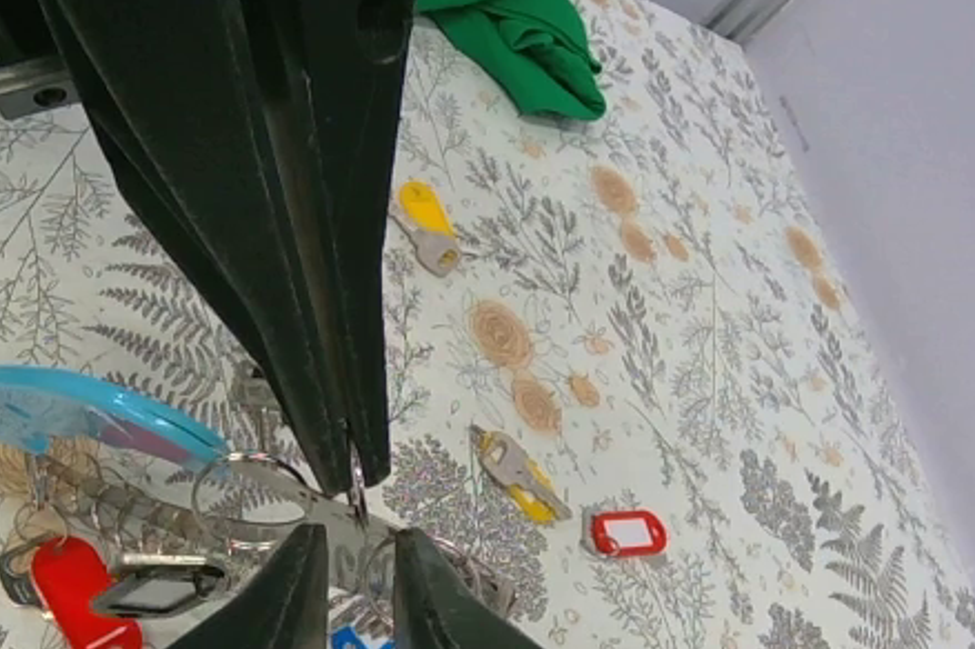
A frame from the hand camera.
Prompt: find the forward offset of the red tag @ (634, 532) from the fingertips along the tool axis
Report lengths in m. Use a full sentence.
Response: Projected onto the approach axis, the distance from the fingertips to the red tag @ (634, 532) comes to 0.156 meters.

Prompt: Where is the red tag @ (634, 532) left-right relative to the gripper fingers, and how far? Report lengths in m. Use a full sentence.
Response: Relative to the jaws, the side-to-side position of the red tag @ (634, 532) is 0.131 meters to the right.

